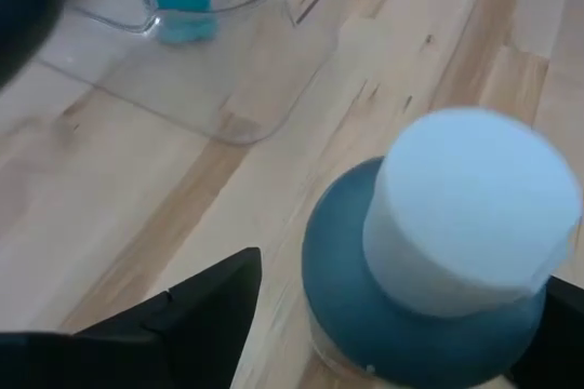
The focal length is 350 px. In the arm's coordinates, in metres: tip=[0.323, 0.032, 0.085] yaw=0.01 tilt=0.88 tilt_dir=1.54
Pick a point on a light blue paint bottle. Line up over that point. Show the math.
Light blue paint bottle: at (187, 26)
Where the gripper would land: (375, 258)
Offset right in the image ≈ -0.129 m
Offset up in the image ≈ 0.215 m
Image right, in the arm's axes = (cos(yaw), sin(yaw)) = (cos(0.01), sin(0.01)) = (1.000, 0.010)
Image up, in the arm's axes = (-sin(yaw), cos(yaw)) = (-0.010, 1.000)
Move = offset right × image right + offset up × image up = -0.129 × (1.000, 0.010) + 0.215 × (-0.010, 1.000) = (-0.131, 0.214) m
Target = tip + move = (0.323, 0.032) + (-0.131, 0.214) = (0.192, 0.246) m
Distance to move = √((-0.131)² + 0.214²) = 0.251 m
Already lined up (within 0.02 m)? 0.251 ≥ 0.02, so no
